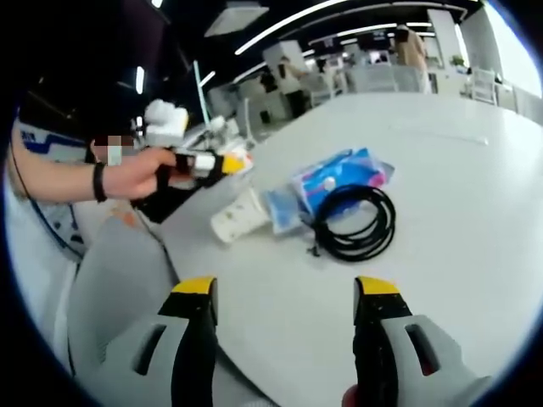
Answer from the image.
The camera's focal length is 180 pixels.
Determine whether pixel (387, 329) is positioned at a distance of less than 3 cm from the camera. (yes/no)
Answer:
No
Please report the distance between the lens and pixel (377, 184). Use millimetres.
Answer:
239 mm
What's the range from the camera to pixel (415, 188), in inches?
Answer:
8.6 in
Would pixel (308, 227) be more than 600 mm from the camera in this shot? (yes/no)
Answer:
No
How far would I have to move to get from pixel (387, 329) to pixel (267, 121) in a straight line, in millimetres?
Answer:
4219 mm
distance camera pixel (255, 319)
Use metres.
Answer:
0.167 m
